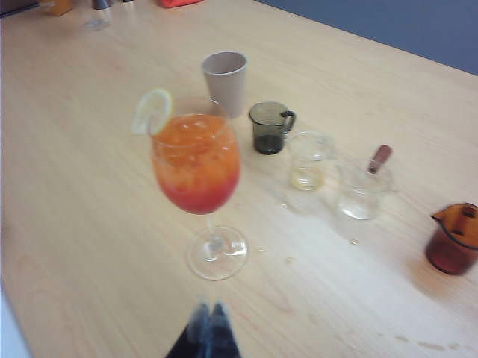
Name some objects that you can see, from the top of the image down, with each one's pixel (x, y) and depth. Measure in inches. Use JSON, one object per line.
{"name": "gray cup", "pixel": [224, 72], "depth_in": 23.2}
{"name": "small dark glass pitcher", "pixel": [271, 121], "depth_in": 21.1}
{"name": "small clear glass pitcher", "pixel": [308, 151], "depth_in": 20.9}
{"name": "small clear glass pitcher", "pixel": [361, 194], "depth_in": 18.3}
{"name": "small dark glass pitcher", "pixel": [452, 248], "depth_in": 13.8}

